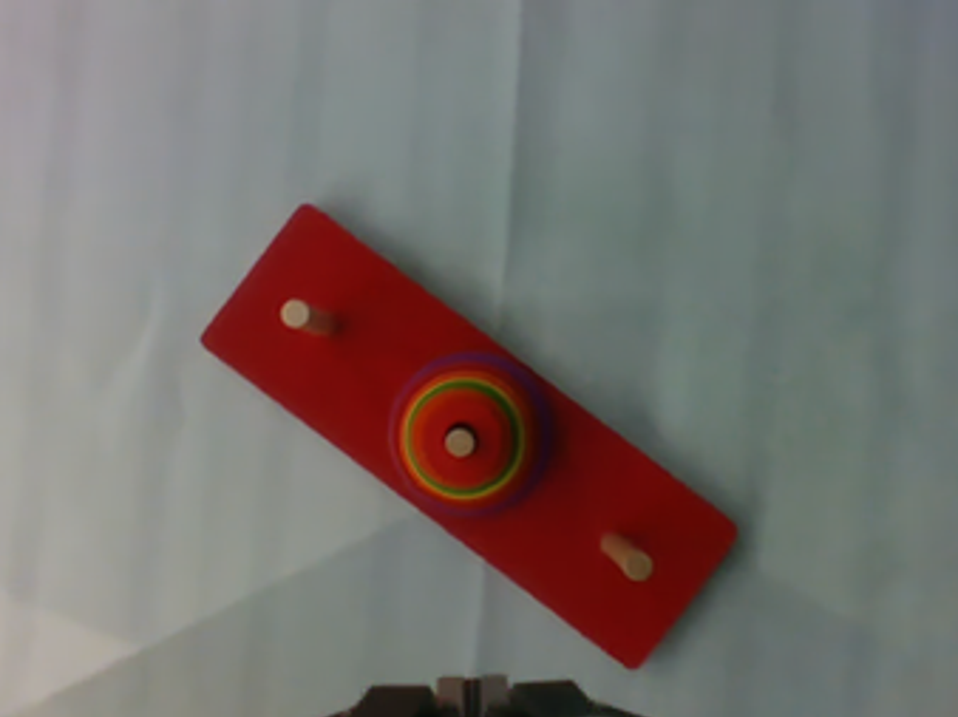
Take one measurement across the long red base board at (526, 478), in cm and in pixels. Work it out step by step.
Real size ≈ 17.8 cm
Endpoints: (253, 271), (689, 602)
Size in pixels = √((689 - 253)² + (602 - 271)²) = 547 px
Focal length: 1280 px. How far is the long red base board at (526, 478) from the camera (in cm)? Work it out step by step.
Depth = focal length × real size / size in pixels = 1280 × 17.8 / 547 = 41.7 cm
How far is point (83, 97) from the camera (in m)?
0.427
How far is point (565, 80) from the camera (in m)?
0.427
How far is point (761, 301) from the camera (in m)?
0.425
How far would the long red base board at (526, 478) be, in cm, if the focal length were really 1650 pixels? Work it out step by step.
Depth = focal length × real size / size in pixels = 1650 × 17.8 / 547 = 53.7 cm
